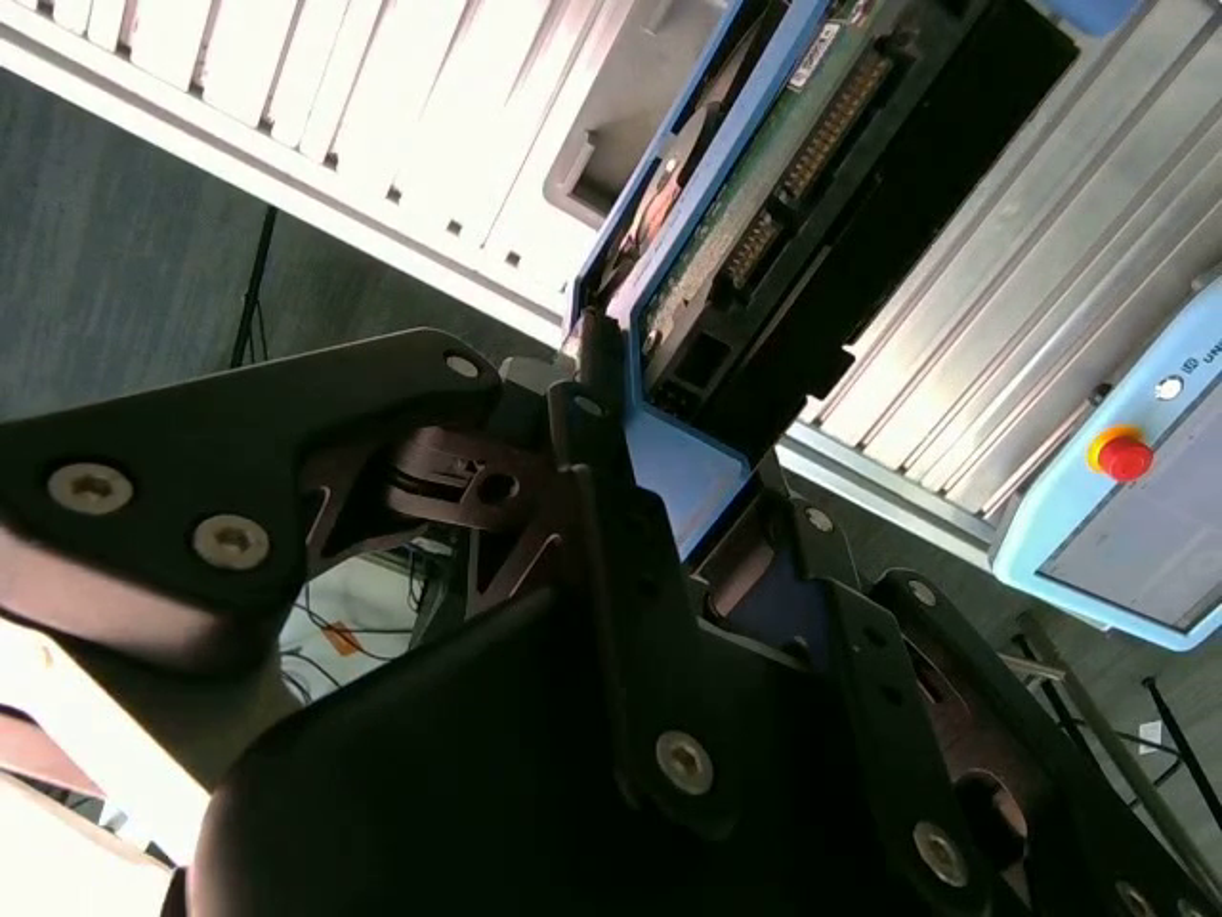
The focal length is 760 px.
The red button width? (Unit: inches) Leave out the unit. 1.2
